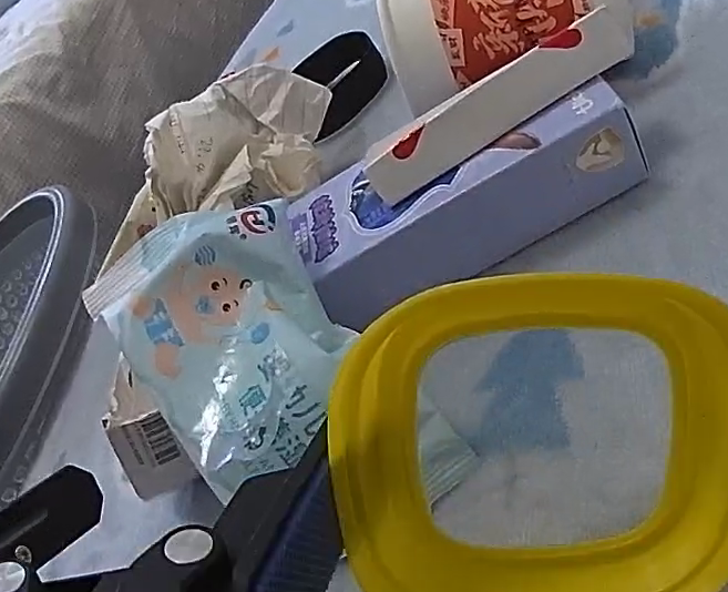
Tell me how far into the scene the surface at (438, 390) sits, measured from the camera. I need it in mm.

About 194 millimeters.

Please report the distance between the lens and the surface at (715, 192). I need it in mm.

About 176 millimeters.

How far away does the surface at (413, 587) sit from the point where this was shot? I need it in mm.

About 109 millimeters.

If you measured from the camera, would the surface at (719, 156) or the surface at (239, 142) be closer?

The surface at (719, 156).

